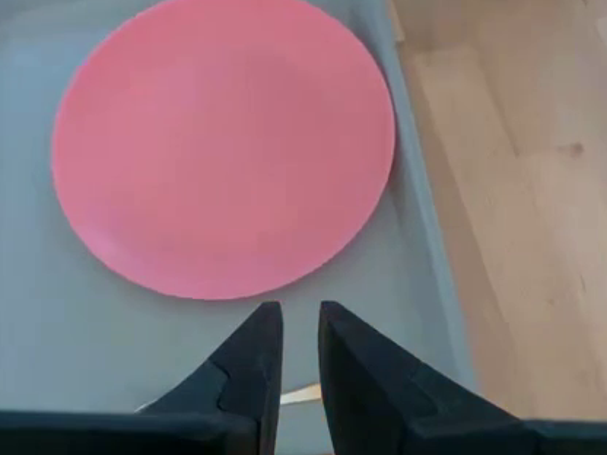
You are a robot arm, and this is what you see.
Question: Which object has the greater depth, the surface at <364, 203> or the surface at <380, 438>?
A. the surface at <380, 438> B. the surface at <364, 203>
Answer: B.

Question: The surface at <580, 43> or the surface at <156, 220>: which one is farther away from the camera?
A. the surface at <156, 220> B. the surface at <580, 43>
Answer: B.

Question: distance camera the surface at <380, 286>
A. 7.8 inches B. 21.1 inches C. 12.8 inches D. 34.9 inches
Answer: C.

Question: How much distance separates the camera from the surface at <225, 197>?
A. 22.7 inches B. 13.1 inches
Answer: B.

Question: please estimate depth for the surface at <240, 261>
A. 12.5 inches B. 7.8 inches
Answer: A.

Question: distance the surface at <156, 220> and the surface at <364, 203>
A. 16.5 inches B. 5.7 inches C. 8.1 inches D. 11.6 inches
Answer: B.

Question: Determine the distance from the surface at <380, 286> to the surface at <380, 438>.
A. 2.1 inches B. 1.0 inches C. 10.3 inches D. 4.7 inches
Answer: C.

